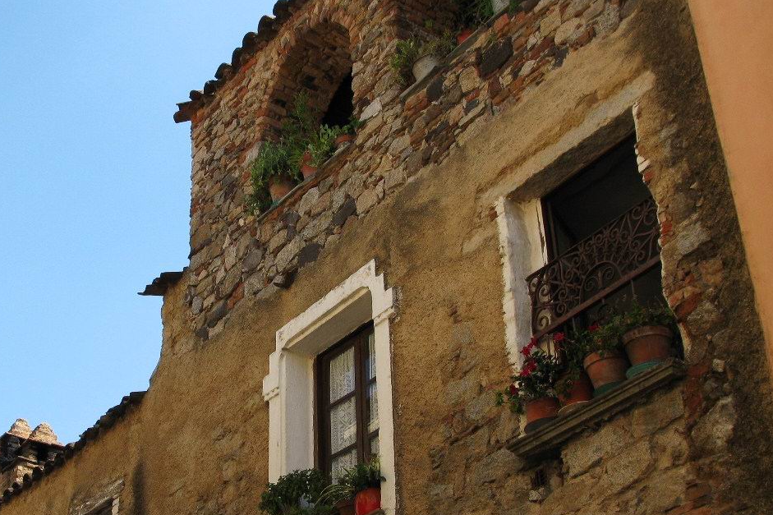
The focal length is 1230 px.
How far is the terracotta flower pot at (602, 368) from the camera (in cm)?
574.2
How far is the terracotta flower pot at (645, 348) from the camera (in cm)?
558.6
